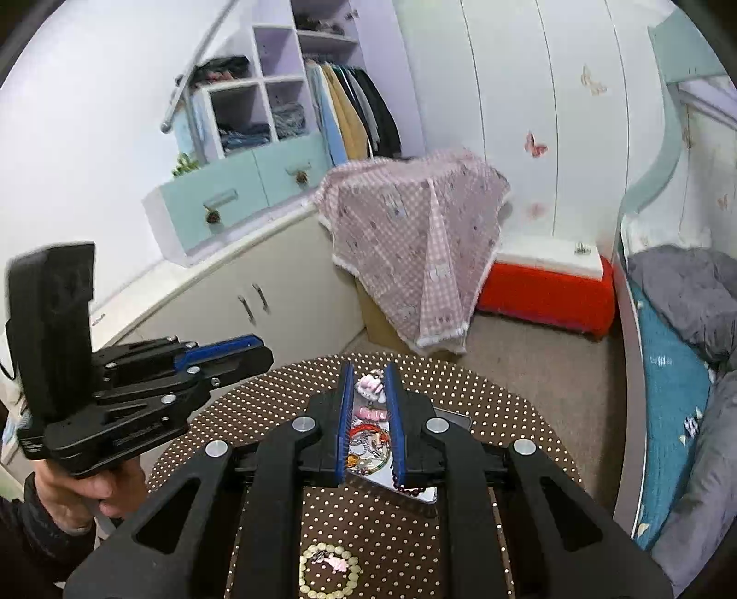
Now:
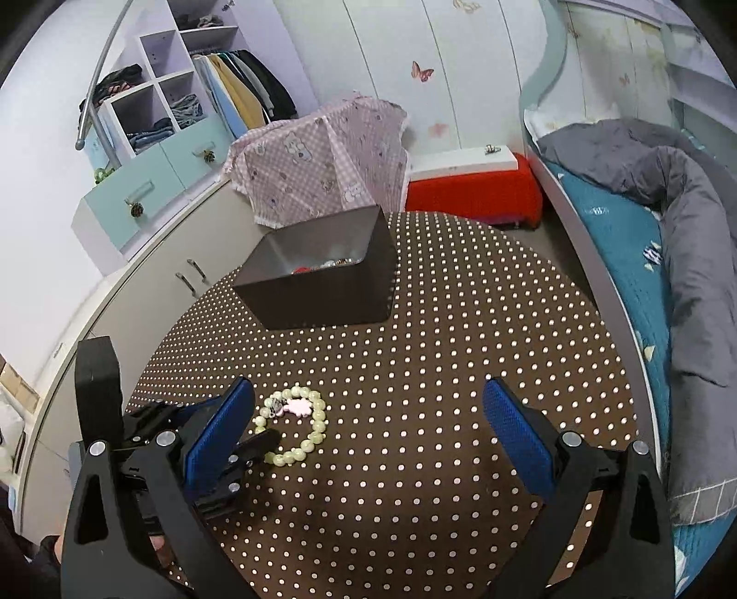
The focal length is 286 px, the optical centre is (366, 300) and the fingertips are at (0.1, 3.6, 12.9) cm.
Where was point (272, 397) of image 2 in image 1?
[317, 547]
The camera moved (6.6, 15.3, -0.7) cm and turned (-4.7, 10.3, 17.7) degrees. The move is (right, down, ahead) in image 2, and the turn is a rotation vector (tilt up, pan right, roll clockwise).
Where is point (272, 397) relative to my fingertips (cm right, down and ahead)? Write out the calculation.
In image 1: (317, 547)
Lens distortion: too large to triangulate
Estimated depth: about 22.8 cm
Right of the camera: about -8.2 cm
Down from the camera: about 8.4 cm
From the fingertips = (right, down, depth) - fingertips = (-8.2, 8.4, 22.8) - (0.1, 3.6, 12.9) = (-8.3, 4.8, 9.9) cm
Between the fingers? no
